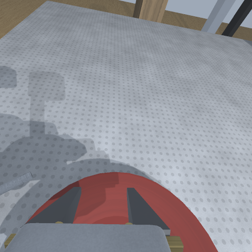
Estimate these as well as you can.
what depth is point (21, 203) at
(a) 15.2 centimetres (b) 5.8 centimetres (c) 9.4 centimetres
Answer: a
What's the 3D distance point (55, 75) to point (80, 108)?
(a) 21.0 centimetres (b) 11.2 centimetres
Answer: b
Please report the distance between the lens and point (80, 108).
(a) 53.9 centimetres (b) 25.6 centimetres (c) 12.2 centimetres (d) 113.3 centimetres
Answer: b
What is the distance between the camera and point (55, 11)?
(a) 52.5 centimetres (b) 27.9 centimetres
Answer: a
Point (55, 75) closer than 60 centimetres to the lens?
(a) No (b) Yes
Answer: b
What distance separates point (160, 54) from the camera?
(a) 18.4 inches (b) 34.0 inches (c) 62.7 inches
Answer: a
